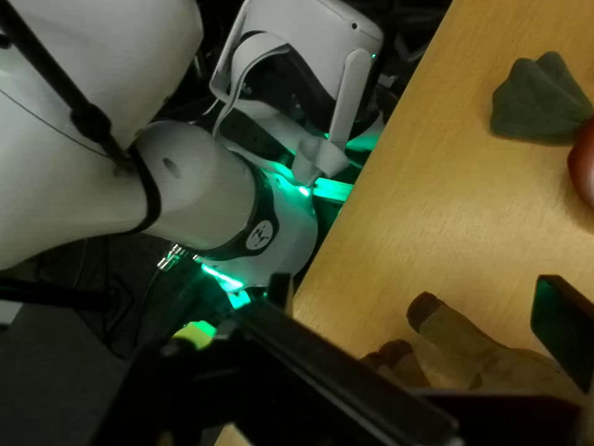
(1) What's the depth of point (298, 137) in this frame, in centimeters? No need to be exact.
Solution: Its depth is about 52 centimeters.
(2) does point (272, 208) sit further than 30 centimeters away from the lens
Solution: yes
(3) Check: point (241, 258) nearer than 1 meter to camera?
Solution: yes
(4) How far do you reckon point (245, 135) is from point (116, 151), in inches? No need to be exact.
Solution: It comes to 11 inches.
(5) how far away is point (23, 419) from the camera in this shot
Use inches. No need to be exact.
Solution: Estimated at 71 inches.
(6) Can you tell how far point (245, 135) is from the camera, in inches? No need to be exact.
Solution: Estimated at 23 inches.
